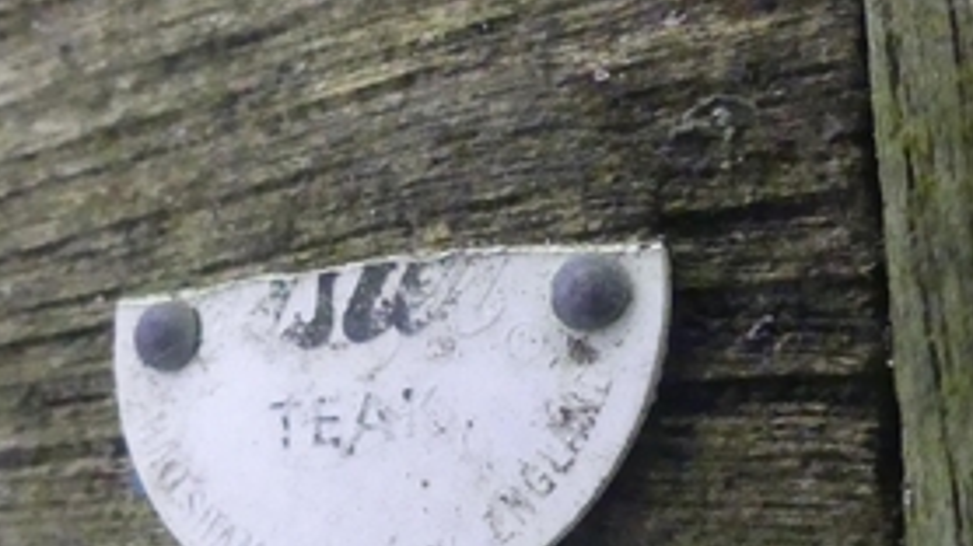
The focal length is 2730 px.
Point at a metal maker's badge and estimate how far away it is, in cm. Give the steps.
Pixel: (390, 418)
Opposite edges: (138, 467), (663, 355)
Apparent size = √((663 - 138)² + (467 - 355)²) = 537 px
True size ≈ 3.8 cm
Depth = focal length · true size / apparent size = 2730 · 3.8 / 537 = 19.3 cm
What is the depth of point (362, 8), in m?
0.205
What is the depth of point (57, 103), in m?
0.222
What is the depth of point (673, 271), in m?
0.186
